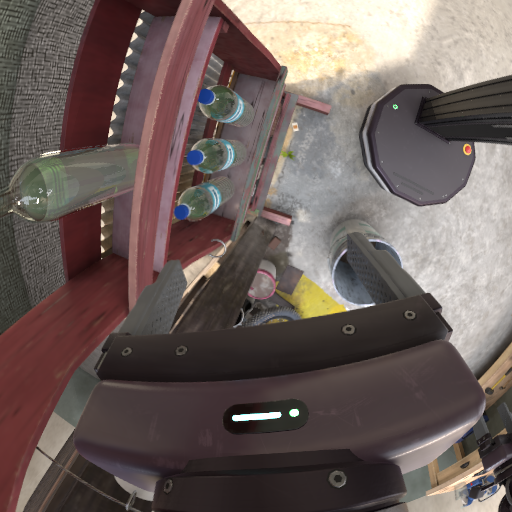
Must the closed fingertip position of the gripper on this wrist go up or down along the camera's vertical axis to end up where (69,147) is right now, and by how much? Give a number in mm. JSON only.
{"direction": "up", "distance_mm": 168}

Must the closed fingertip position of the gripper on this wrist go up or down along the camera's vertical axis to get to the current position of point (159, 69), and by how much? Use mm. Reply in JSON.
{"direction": "up", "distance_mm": 219}

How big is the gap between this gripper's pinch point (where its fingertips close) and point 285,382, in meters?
0.112

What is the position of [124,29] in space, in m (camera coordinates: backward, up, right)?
(-0.251, 0.370, -0.215)

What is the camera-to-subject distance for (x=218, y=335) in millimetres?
75

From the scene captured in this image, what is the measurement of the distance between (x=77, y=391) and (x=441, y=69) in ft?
14.235

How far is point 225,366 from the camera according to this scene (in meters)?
0.064

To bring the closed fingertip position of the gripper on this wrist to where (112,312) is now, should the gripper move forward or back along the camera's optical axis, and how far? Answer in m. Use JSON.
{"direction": "forward", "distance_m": 0.199}

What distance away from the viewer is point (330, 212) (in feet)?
3.990

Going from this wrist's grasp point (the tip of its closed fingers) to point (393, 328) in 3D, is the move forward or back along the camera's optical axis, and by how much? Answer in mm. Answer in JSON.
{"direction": "back", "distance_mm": 100}

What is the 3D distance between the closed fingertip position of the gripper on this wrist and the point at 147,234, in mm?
247

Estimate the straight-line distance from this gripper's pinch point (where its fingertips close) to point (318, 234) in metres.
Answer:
1.162

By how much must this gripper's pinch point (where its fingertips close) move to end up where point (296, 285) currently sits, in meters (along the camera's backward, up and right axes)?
(-1.251, -0.166, 0.225)

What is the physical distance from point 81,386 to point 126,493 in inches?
126.15

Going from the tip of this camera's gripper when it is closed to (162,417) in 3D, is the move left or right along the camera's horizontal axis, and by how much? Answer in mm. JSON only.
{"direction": "left", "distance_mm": 28}

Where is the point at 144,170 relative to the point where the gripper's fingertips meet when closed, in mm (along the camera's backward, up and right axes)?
(-114, 108, -143)

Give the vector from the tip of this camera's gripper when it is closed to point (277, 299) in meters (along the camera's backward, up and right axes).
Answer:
(-1.301, -0.254, 0.121)

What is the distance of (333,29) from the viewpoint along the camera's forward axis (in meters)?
0.820

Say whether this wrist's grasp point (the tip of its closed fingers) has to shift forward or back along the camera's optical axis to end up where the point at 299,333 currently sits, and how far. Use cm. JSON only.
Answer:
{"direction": "back", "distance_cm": 9.3}

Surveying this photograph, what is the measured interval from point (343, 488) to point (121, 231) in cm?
54.3
